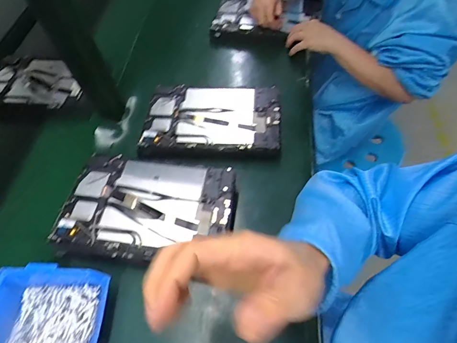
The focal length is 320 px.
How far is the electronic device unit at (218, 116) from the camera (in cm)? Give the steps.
Edges: (145, 120), (280, 121)
Real size: about 24.7 cm
Apparent size = sqrt((280 - 145)^2 + (121 - 120)^2) = 135 px
Depth = focal length * real size / apparent size = 320 * 24.7 / 135 = 58.5 cm
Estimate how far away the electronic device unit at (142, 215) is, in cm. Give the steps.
Edges: (62, 205), (234, 222)
Real size: about 25.4 cm
Apparent size = sqrt((234 - 62)^2 + (222 - 205)^2) = 173 px
Depth = focal length * real size / apparent size = 320 * 25.4 / 173 = 47.0 cm
